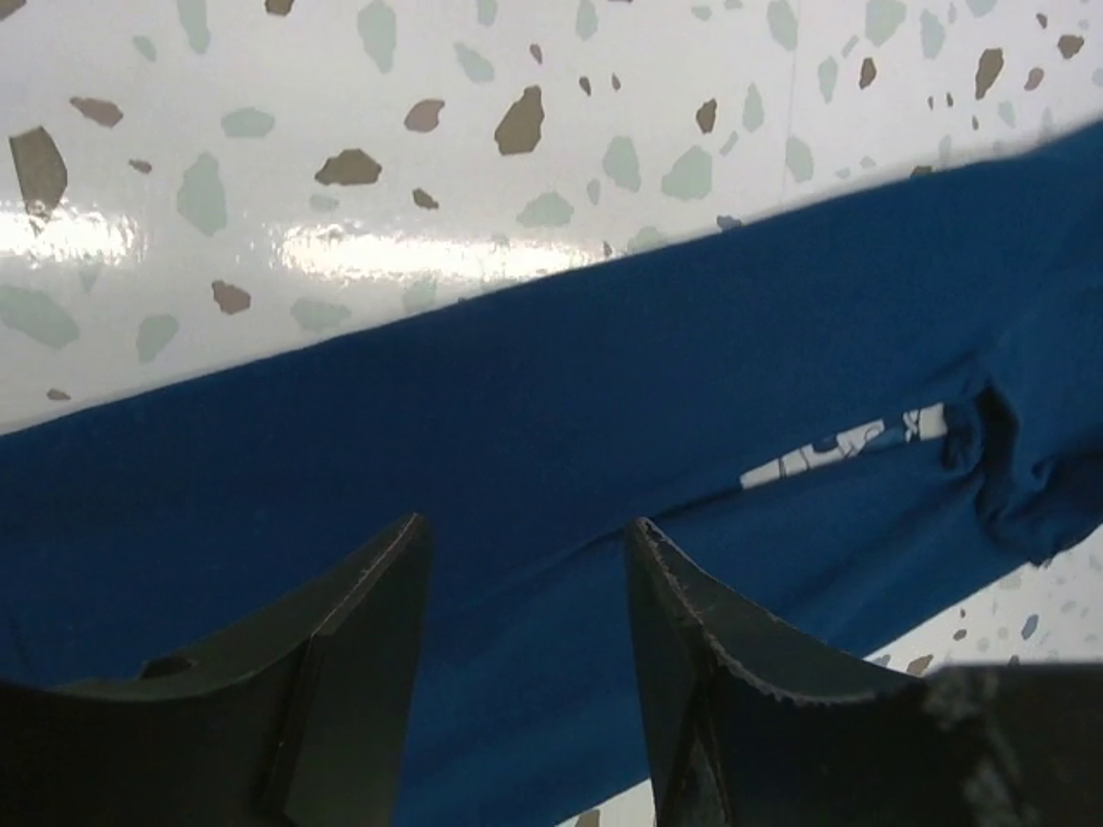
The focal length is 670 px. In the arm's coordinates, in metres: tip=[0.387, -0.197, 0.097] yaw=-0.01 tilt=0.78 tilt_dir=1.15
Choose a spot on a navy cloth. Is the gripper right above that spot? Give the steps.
Navy cloth: pixel (538, 414)
Spot straight below the gripper: (441, 459)
Gap right in the image ≈ 0.034 m
Gap up in the image ≈ 0.014 m
Image right, in the arm's axes = (cos(yaw), sin(yaw)) = (cos(-0.01), sin(-0.01)) = (1.000, -0.010)
Image up, in the arm's axes = (-sin(yaw), cos(yaw)) = (0.010, 1.000)
Move = gap right · image right + gap up · image up = 0.034 · (1.000, -0.010) + 0.014 · (0.010, 1.000) = (0.034, 0.014) m
Goal = tip + move = (0.387, -0.197) + (0.034, 0.014) = (0.421, -0.183) m
Length of the move = √(0.034² + 0.014²) = 0.037 m
Lined up (within 0.02 m)? 0.037 ≥ 0.02, so no
